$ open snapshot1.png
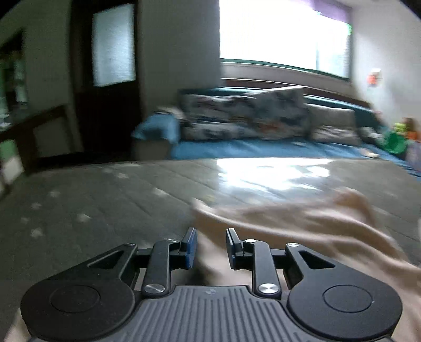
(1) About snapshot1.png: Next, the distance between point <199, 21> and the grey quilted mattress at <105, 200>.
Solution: About 184cm.
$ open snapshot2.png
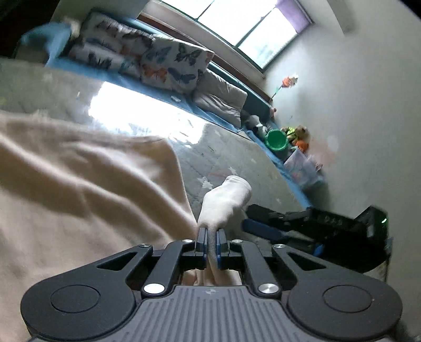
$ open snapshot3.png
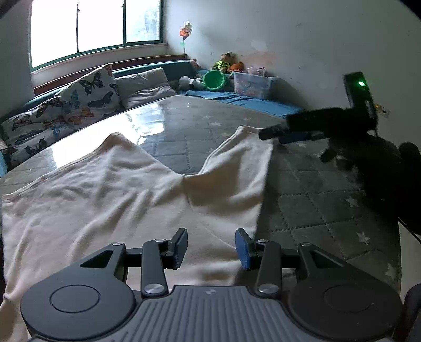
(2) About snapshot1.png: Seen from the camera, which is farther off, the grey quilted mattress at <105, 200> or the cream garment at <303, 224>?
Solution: The grey quilted mattress.
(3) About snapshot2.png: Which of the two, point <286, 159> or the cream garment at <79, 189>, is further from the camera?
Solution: Point <286, 159>.
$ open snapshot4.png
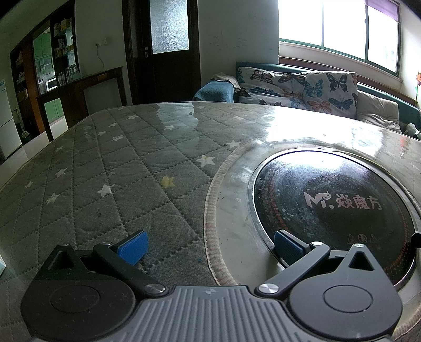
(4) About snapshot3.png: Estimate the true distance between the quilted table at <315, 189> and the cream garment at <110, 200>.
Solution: About 28cm.
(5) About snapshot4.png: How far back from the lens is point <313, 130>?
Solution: About 33cm.
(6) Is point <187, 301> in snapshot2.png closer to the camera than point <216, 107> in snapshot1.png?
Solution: Yes.
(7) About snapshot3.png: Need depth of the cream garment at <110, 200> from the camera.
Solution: About 22cm.
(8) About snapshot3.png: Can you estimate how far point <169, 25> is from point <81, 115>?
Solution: About 198cm.
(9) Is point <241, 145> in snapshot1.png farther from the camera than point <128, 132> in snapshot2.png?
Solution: Yes.
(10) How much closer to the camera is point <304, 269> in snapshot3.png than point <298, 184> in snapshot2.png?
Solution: 170cm.
